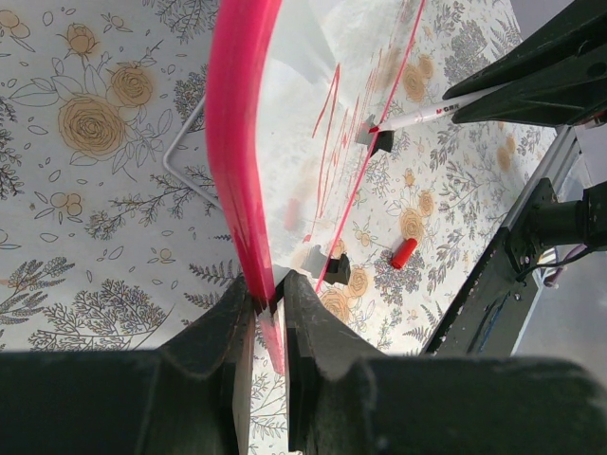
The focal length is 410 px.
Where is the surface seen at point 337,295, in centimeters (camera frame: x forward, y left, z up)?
(36.6, -2.9, -6.0)

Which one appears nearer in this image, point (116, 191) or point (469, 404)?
point (469, 404)

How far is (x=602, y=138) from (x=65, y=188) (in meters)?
0.932

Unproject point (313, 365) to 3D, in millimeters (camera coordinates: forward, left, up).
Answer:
(66, -2, -22)

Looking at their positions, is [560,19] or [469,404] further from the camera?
[560,19]

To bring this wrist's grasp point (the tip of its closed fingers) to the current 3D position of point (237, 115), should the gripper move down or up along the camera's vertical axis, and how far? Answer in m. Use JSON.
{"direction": "up", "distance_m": 0.039}

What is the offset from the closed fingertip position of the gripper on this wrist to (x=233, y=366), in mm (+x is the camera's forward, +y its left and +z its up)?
(-81, 1, -3)

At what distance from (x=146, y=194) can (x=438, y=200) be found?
34.6cm

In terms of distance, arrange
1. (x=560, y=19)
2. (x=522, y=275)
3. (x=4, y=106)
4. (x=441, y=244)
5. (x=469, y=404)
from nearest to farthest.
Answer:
(x=469, y=404) < (x=4, y=106) < (x=560, y=19) < (x=441, y=244) < (x=522, y=275)

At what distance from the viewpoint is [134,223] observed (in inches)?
10.10

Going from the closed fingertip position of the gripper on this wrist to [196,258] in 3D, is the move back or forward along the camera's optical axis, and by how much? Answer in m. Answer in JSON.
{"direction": "forward", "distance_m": 0.133}

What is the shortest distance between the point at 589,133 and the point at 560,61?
698 millimetres

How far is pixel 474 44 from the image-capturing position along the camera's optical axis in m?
0.596

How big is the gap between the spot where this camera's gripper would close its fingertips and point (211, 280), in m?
0.150

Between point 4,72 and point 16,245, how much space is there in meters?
0.098

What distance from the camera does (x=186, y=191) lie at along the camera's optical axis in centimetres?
28.3

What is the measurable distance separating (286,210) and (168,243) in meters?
0.162

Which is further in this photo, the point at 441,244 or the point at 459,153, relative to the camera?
the point at 459,153

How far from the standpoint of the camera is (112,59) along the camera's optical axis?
260 mm

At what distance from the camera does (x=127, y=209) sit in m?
0.255

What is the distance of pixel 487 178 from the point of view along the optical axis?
57.5cm

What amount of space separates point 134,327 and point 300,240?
0.483 ft

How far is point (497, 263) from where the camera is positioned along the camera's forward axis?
559mm

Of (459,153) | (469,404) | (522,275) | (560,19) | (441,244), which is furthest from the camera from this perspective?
(522,275)

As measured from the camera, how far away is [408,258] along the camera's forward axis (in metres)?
0.439

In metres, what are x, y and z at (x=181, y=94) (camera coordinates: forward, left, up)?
(0.289, 0.088, 0.096)

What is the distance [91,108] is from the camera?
0.247m
